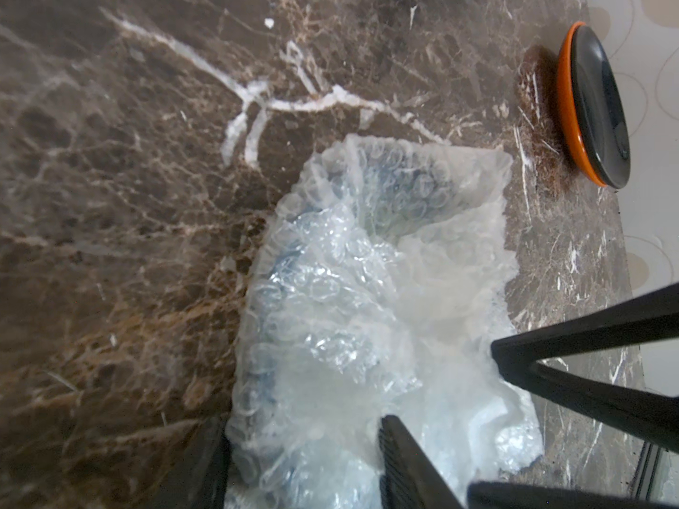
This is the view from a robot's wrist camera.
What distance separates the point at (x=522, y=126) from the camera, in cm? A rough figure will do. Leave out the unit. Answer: 27
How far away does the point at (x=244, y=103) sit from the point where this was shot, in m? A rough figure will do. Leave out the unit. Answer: 0.11
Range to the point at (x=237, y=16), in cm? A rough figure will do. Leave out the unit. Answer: 11
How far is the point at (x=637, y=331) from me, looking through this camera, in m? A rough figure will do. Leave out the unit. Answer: 0.12
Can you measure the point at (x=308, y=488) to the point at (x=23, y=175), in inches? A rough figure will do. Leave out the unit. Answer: 4
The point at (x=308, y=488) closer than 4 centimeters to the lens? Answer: No.
